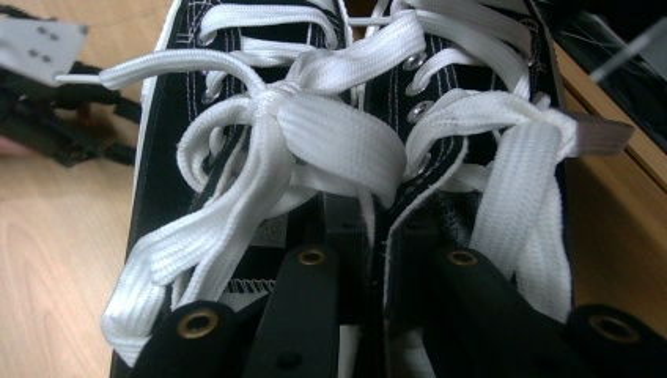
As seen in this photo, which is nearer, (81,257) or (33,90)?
(33,90)

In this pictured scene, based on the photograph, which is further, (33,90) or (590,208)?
(33,90)

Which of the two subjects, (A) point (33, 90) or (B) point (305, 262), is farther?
(A) point (33, 90)

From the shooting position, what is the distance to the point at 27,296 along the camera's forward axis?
0.29m

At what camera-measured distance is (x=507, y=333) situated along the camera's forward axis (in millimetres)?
53

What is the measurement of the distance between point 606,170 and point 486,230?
199 millimetres

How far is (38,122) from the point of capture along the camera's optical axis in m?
0.27

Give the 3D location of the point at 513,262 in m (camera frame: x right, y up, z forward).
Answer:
(0.043, -0.018, 0.081)

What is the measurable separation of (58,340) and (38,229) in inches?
4.03

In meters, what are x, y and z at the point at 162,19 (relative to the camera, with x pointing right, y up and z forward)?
(-0.213, 0.212, 0.426)

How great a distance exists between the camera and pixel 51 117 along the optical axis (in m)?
0.28

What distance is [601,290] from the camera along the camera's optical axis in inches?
7.42

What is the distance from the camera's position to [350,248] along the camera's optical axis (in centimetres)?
8.0

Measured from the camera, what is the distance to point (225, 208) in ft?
0.28

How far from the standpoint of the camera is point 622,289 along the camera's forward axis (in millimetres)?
191

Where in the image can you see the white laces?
(331, 142)

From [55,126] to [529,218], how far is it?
0.35 metres

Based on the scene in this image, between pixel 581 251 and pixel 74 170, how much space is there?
1.394ft
